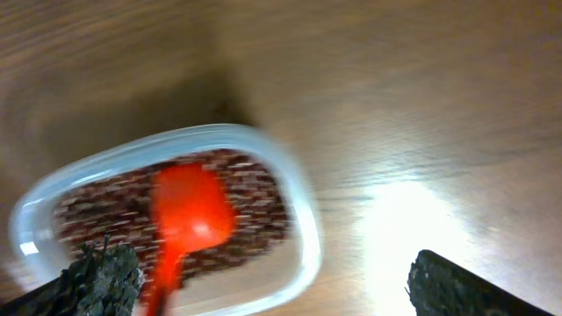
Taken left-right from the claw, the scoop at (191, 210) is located 51 mm to the left.
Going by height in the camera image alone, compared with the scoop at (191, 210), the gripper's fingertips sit lower.
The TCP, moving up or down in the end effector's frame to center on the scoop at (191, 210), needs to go 26 mm down.
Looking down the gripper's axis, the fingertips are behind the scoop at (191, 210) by 66 mm.
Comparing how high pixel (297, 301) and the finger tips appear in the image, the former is lower.
